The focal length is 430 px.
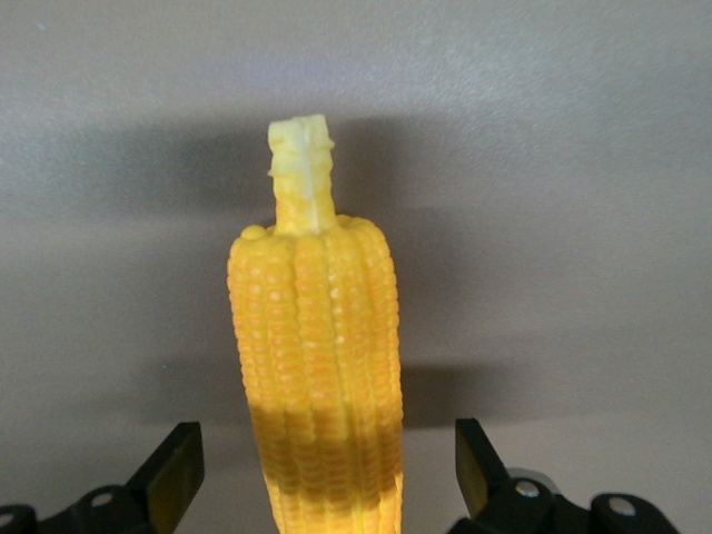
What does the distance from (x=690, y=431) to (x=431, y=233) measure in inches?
5.10

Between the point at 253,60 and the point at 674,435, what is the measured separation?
0.205 m

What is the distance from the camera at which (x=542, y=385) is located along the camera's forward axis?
0.529ft

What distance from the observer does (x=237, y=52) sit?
0.428 feet

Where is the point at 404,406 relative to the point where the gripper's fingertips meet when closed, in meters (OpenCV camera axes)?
(0.029, -0.006, 0.004)

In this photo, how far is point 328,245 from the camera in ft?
0.394

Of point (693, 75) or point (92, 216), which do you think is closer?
point (693, 75)

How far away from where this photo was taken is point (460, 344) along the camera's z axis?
0.158m

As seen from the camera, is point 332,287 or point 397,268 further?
point 397,268

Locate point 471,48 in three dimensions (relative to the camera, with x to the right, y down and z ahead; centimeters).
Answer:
(3.4, -6.6, 12.8)

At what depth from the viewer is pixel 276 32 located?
0.128 meters

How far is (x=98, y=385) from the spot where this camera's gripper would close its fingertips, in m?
0.093

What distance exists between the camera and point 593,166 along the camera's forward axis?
137mm

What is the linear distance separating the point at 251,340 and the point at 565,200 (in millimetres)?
109

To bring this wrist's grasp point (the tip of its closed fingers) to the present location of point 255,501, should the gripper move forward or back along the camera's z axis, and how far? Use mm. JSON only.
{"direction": "forward", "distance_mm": 20}

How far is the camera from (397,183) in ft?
0.462

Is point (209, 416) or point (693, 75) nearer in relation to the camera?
point (693, 75)

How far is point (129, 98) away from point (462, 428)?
0.150 m

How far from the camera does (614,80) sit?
0.129m

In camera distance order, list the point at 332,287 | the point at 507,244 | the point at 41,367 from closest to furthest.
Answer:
the point at 332,287, the point at 507,244, the point at 41,367

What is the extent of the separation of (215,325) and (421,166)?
0.093m

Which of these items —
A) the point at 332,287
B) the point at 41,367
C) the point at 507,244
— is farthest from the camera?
the point at 41,367

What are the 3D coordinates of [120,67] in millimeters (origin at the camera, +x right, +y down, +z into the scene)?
(-74, -63, 133)

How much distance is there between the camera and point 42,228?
0.150 m

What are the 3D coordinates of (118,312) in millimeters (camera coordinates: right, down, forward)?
(-89, 16, 158)

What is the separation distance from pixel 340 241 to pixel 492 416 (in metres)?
0.098

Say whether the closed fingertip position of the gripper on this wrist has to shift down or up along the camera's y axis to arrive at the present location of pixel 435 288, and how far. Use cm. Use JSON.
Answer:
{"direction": "up", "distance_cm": 5.3}
